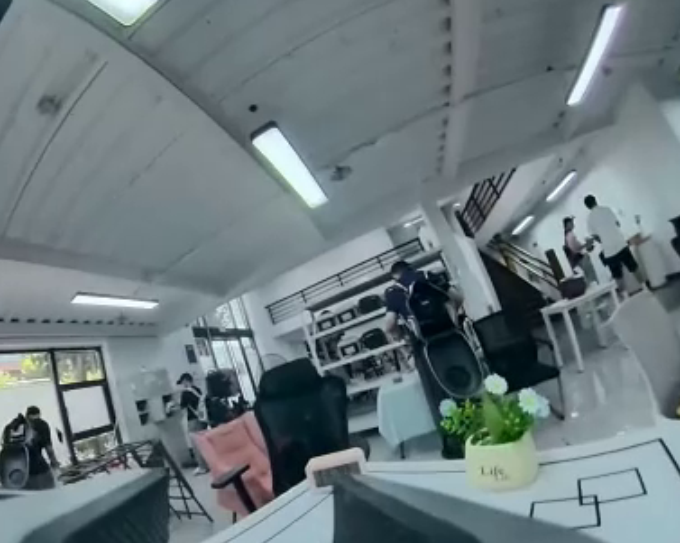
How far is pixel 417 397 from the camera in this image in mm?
2264

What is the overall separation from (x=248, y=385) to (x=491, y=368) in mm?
3228

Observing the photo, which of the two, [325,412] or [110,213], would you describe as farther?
[110,213]

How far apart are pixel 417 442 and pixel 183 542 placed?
87.94 inches

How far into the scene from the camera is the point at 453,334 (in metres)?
1.879

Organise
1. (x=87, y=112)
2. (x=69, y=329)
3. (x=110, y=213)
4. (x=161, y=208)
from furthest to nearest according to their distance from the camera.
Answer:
(x=69, y=329) → (x=161, y=208) → (x=110, y=213) → (x=87, y=112)

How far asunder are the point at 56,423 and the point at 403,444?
468.5 centimetres

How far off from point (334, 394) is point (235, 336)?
319.2 centimetres

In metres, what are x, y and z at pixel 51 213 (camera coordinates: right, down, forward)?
(-2.243, -0.663, 1.485)

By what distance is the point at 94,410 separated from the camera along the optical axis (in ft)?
8.945

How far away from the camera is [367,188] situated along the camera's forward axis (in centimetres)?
360.6

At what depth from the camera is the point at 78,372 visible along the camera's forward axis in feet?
9.035

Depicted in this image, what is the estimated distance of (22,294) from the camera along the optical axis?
1.818m

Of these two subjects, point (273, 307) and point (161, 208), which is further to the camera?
point (273, 307)

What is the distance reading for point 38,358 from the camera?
7.391 feet

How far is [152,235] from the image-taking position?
244.5 centimetres

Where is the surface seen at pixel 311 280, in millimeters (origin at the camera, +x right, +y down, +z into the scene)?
(-449, 135, 4413)

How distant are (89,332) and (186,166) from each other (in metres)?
3.408

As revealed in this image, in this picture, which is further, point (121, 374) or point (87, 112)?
point (121, 374)

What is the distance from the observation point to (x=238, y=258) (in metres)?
3.705

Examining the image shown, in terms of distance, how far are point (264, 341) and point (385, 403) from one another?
2.354 meters

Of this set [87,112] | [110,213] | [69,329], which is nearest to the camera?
[87,112]

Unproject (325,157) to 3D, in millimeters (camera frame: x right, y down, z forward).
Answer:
(-105, -1130, 2786)
